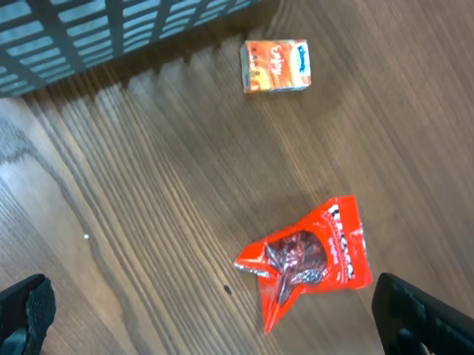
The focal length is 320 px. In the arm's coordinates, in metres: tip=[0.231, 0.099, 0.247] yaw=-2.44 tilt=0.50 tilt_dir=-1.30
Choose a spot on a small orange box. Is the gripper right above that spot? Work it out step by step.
Small orange box: pixel (276, 59)
Where the gripper would land: (159, 208)
Error right in the image ≈ 0.121 m
Error up in the image ≈ 0.162 m
Image right, in the arm's axes = (cos(yaw), sin(yaw)) = (cos(-2.44), sin(-2.44)) = (-0.764, -0.645)
Image up, in the arm's axes = (-sin(yaw), cos(yaw)) = (0.645, -0.764)
Move = error right × image right + error up × image up = 0.121 × (-0.764, -0.645) + 0.162 × (0.645, -0.764) = (0.012, -0.202) m
New position = tip + move = (0.231, 0.099) + (0.012, -0.202) = (0.243, -0.103) m
Distance to move = √(0.012² + (-0.202)²) = 0.202 m
Lined up (within 0.02 m)? 0.202 ≥ 0.02, so no
